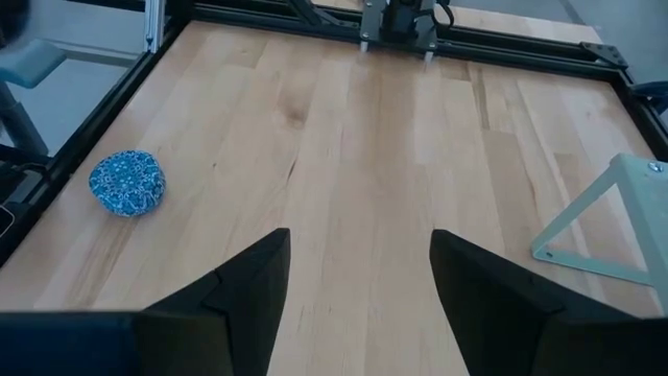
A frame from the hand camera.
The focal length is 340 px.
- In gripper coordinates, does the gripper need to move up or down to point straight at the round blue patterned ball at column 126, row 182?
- down
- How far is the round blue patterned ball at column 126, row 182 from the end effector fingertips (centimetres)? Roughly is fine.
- 29 cm
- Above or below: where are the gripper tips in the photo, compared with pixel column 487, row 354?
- above
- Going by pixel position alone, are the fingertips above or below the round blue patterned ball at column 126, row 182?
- below
